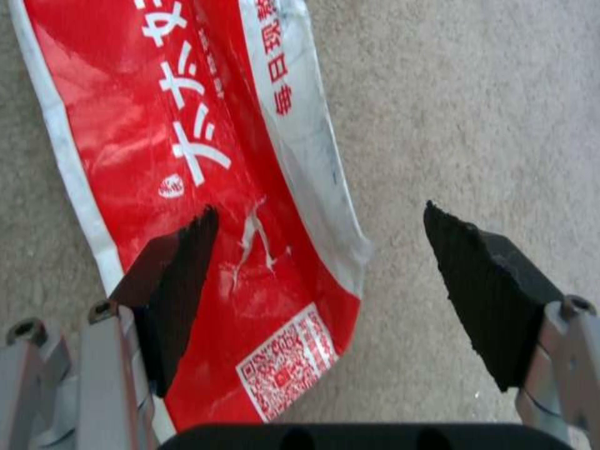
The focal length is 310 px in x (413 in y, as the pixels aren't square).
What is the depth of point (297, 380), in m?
0.125
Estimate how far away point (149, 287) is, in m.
0.080
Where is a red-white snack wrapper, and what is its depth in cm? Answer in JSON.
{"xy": [184, 105], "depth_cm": 12.4}
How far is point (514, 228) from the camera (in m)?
0.276
